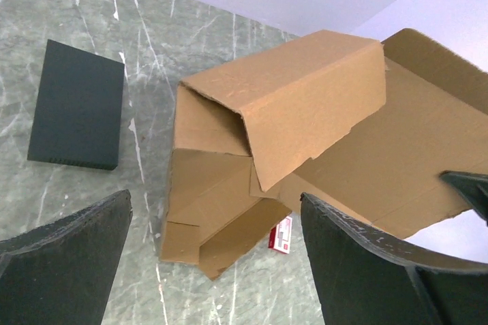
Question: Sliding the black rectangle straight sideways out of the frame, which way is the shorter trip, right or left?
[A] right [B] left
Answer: [B]

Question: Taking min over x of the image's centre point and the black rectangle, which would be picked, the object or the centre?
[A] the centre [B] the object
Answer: [B]

